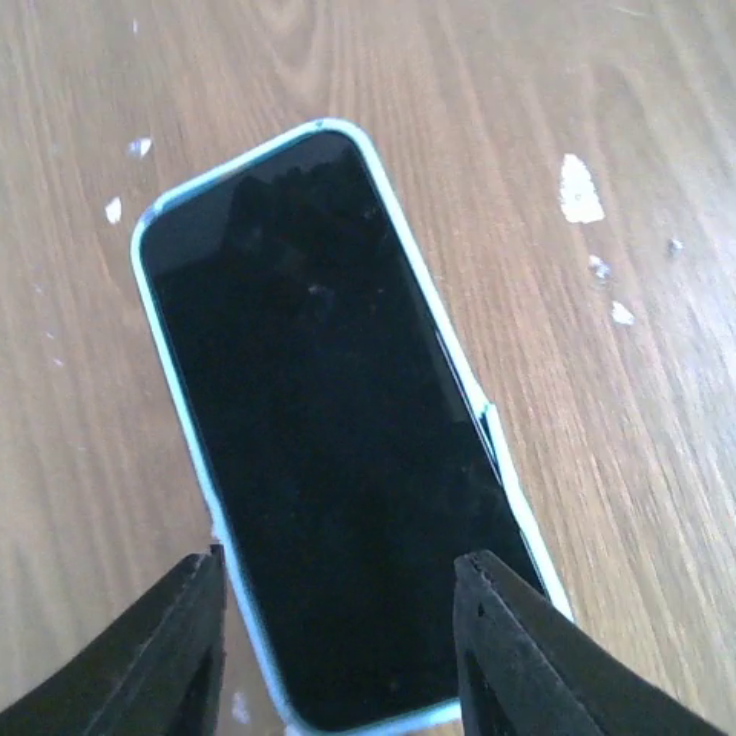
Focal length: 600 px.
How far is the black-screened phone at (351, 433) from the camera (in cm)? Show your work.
True size ~ 7.8 cm
Edge pixels: (203, 490), (479, 384)
Size in pixels = sqrt((479 - 203)**2 + (490 - 384)**2) = 296 px
Distance = focal length * true size / size in pixels = 600 * 7.8 / 296 = 15.8 cm
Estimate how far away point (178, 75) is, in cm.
19.0
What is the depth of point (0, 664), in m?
0.189
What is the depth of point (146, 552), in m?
0.178
